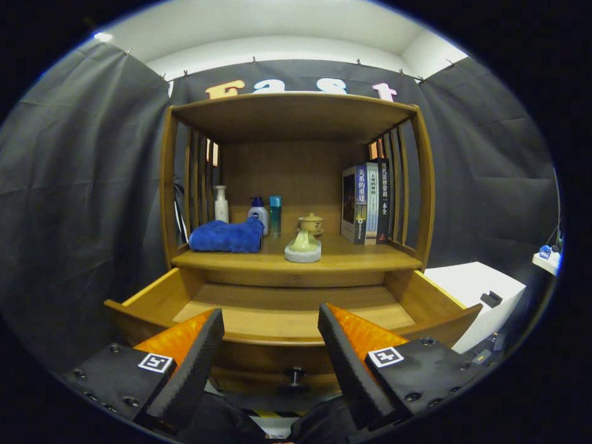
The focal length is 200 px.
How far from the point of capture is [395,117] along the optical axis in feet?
1.34

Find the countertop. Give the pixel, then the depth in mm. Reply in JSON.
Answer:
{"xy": [248, 261], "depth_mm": 413}

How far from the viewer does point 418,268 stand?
362 mm

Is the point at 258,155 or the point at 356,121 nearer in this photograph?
the point at 356,121

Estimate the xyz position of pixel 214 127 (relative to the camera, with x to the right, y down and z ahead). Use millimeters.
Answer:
(-219, -308, 468)

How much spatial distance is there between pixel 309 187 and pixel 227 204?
29.9 centimetres

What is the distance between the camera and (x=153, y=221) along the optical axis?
0.90 metres

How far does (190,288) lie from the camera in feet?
1.33

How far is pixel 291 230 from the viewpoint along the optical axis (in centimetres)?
73.8

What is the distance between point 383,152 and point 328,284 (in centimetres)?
49.0

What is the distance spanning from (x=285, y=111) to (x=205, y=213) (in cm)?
40.8

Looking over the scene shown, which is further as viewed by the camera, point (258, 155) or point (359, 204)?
point (258, 155)

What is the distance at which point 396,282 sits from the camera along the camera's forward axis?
0.43 m

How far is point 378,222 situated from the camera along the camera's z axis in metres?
0.53

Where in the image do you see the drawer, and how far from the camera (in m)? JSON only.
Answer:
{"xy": [289, 317], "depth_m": 0.381}

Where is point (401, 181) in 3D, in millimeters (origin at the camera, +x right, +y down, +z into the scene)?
(310, -134, 508)

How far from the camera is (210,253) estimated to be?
0.43 metres

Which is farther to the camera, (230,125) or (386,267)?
(230,125)

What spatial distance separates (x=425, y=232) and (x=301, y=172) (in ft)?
1.61
